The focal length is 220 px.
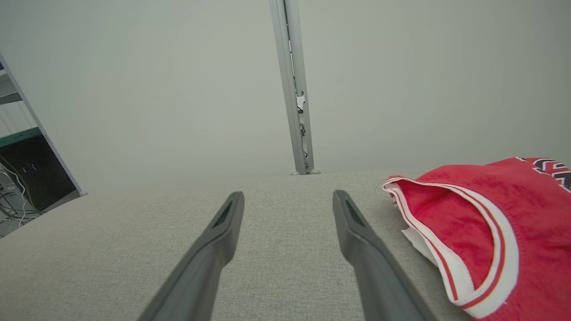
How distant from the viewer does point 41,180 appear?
116.0 cm

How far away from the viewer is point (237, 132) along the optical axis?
711 millimetres

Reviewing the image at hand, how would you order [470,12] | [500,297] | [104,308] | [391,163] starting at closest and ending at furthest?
[500,297]
[104,308]
[470,12]
[391,163]

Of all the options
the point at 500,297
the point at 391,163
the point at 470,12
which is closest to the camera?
the point at 500,297

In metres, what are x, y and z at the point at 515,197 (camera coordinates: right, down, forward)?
(0.223, 0.037, 0.200)

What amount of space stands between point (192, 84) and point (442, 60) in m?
0.672

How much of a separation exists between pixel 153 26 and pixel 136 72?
0.502 feet

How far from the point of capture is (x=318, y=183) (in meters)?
0.397

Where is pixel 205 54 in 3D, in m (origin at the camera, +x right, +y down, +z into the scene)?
(-0.218, -0.293, 0.606)

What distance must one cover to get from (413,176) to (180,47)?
65.6 centimetres

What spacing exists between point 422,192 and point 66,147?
1161mm

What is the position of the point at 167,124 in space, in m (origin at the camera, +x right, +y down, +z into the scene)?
(-0.389, -0.115, 0.727)

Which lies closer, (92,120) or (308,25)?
(308,25)

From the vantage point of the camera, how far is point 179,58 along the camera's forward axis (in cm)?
62.1

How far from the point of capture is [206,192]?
43.9 cm

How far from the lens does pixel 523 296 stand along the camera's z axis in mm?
157

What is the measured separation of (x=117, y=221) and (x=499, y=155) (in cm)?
94.4

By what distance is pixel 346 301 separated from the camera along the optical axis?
199mm

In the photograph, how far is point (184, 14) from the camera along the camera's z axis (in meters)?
0.559

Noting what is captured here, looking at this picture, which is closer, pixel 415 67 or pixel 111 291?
pixel 111 291

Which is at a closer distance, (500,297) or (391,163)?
(500,297)

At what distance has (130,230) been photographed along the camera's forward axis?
353mm

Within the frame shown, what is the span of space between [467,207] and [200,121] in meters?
0.693
